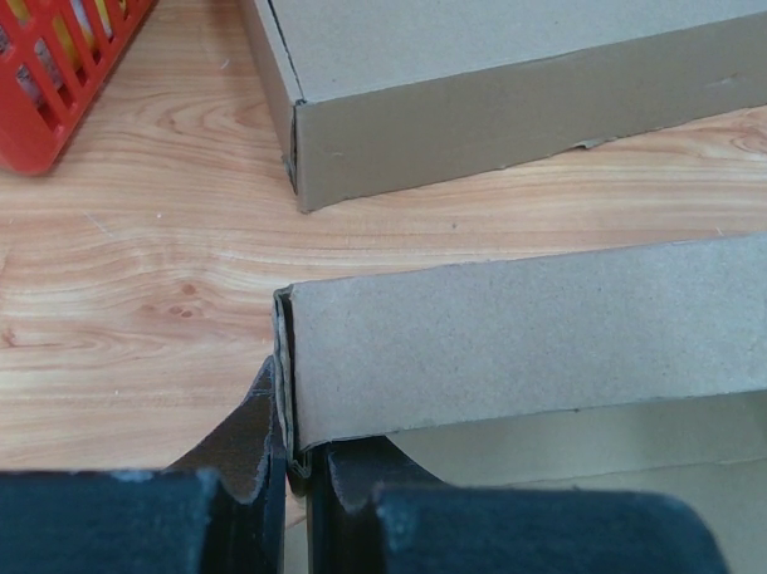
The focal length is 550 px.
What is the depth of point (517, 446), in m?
0.207
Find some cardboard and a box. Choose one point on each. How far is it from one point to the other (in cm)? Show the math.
Cardboard: pixel (469, 342), depth: about 8.9 cm
Box: pixel (436, 91), depth: about 20.7 cm
Difference in the image plane: about 9.2 cm
Depth difference = 20.7 - 8.9 = 11.8 cm
Distance = sqrt(difference in the image plane^2 + depth difference^2) = sqrt(9.2^2 + 11.8^2) = 15.0 cm
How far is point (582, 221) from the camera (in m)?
0.250
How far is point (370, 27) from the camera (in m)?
0.210
